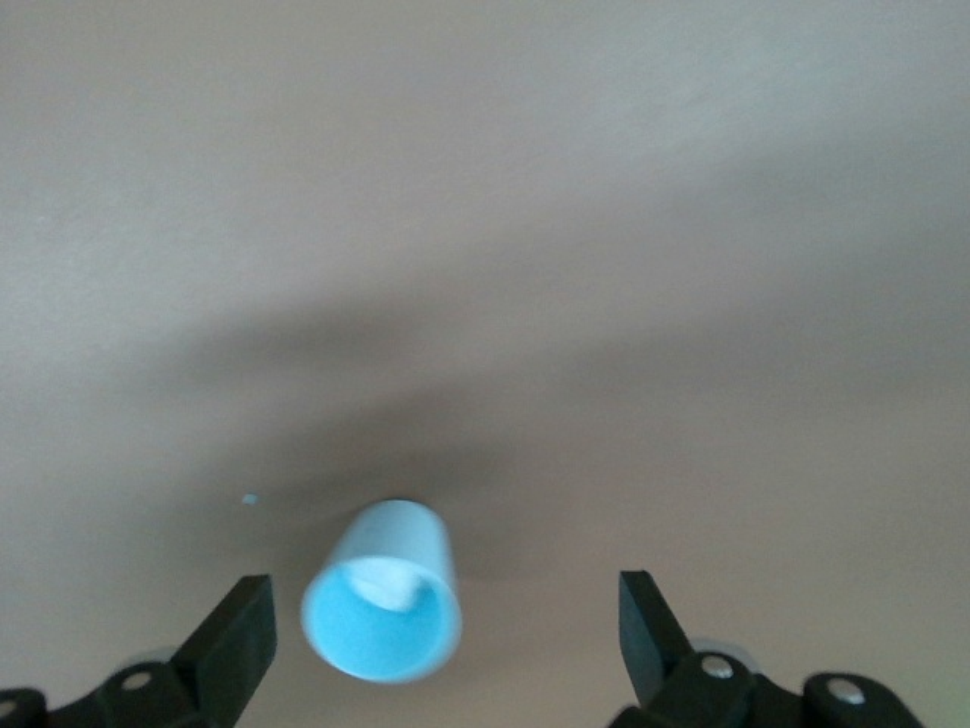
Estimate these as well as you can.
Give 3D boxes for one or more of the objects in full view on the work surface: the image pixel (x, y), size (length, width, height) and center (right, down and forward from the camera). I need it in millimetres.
light blue cup: [384, 607], [76, 70, 91], [-52, 121, 339] mm

